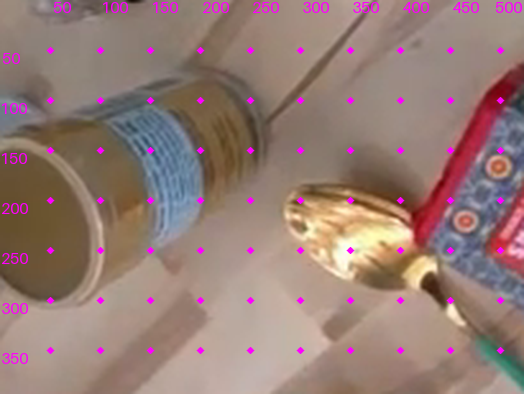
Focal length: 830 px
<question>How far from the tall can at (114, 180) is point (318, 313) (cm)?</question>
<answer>13.6 cm</answer>
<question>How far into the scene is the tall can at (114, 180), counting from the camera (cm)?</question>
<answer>26.4 cm</answer>
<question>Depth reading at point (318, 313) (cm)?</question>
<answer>36.5 cm</answer>
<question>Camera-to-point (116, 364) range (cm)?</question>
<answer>43.6 cm</answer>
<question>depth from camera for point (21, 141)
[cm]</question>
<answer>26.1 cm</answer>
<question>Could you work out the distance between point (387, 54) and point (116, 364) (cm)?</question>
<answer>22.2 cm</answer>
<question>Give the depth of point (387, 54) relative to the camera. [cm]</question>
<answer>31.0 cm</answer>
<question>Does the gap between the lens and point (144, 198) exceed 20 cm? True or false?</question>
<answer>true</answer>
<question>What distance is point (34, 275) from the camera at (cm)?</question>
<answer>28.0 cm</answer>
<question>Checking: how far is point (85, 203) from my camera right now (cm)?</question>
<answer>25.6 cm</answer>
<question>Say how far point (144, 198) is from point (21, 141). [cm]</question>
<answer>4.2 cm</answer>
